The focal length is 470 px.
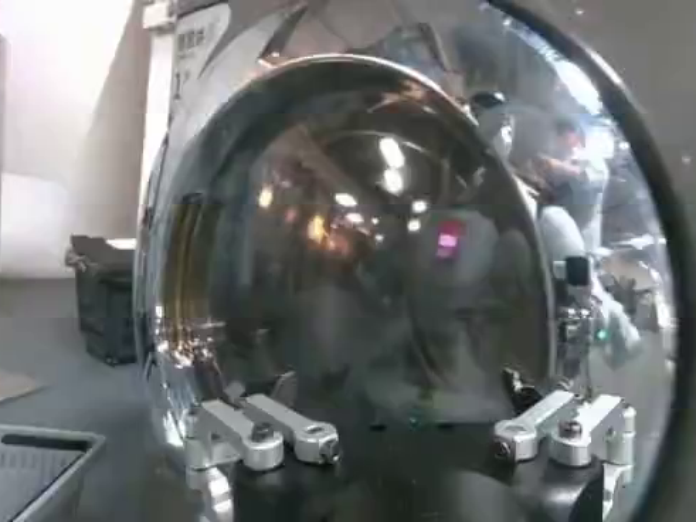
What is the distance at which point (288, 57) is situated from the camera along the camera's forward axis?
0.41 metres

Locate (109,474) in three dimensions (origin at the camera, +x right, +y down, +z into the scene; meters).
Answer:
(-0.526, 0.473, 1.062)

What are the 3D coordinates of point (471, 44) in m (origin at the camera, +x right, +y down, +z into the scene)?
(0.086, -0.151, 0.324)

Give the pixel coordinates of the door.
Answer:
[377, 241]

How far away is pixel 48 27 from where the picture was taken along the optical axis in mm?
1439

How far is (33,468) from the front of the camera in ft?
2.57

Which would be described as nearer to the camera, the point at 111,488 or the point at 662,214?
the point at 662,214

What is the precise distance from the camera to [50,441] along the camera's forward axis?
786mm

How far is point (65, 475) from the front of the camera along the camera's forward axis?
0.68 meters

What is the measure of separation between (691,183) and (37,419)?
59.46 inches

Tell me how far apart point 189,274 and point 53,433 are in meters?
0.49

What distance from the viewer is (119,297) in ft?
5.38

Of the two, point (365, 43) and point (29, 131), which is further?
point (29, 131)

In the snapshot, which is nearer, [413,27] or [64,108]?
[413,27]

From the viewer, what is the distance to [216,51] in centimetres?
51.0

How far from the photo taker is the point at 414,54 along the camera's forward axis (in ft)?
1.15

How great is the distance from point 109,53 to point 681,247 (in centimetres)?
178.1

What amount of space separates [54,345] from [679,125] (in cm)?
211.4
